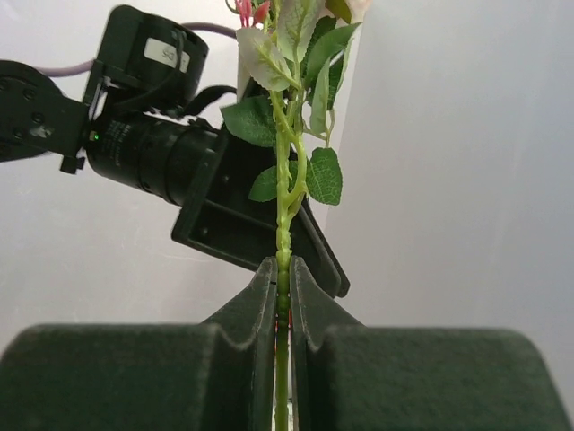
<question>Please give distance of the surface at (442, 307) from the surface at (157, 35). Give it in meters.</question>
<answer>0.559 meters</answer>
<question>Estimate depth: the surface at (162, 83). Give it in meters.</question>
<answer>0.242 meters</answer>
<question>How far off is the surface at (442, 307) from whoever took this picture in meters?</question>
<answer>0.583 meters</answer>
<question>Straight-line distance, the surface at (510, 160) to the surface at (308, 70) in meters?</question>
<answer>0.491 meters</answer>
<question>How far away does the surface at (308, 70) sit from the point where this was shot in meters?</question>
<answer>0.147 meters</answer>
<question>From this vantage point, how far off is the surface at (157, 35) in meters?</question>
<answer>0.239 meters</answer>
